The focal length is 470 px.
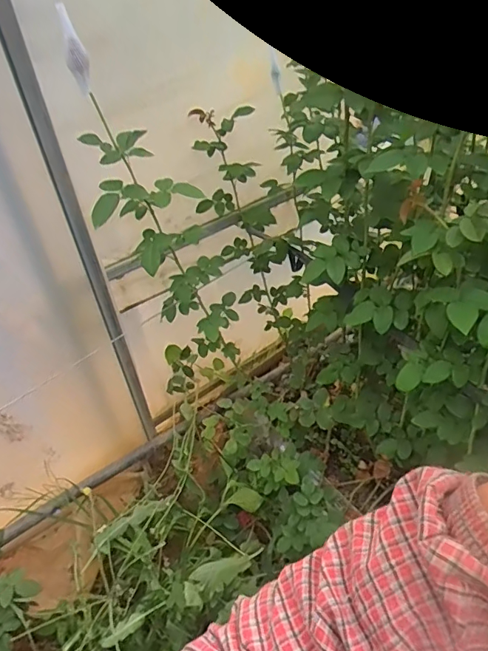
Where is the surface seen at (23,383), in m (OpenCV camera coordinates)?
(-0.543, 0.144, 1.143)

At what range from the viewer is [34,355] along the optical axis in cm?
110.4

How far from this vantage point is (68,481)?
1.169m

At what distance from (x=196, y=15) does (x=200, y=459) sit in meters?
1.100

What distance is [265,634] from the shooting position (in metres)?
0.268

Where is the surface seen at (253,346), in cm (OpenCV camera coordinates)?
(2.8, 6.5, 147.3)

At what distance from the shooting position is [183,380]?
125.7 cm

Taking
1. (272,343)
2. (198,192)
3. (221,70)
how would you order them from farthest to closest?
1. (272,343)
2. (221,70)
3. (198,192)

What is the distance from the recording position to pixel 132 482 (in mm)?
1238

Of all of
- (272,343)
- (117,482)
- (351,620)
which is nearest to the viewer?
(351,620)

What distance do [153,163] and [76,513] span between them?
86.4 cm

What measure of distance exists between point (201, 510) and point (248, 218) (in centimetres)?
72.0

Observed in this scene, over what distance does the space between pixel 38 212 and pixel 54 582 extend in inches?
37.16

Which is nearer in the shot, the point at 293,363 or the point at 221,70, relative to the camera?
the point at 221,70

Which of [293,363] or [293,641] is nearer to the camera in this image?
[293,641]

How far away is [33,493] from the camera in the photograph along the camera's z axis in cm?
111.5

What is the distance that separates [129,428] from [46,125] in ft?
2.564

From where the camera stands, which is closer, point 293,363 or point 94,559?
point 94,559

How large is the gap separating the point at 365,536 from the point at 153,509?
0.955 m

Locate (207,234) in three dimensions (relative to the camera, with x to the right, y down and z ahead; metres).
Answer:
(-0.085, -0.211, 1.095)

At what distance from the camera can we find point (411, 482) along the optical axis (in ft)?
0.852

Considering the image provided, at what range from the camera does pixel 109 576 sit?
107.6 centimetres

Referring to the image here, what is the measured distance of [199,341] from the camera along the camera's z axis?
1.050 meters
